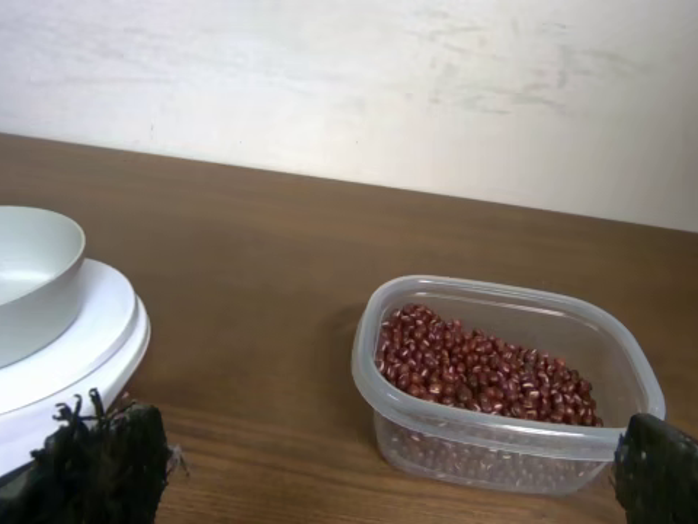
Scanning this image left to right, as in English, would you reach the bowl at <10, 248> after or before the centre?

Before.

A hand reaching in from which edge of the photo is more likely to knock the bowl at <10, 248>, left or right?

Left.

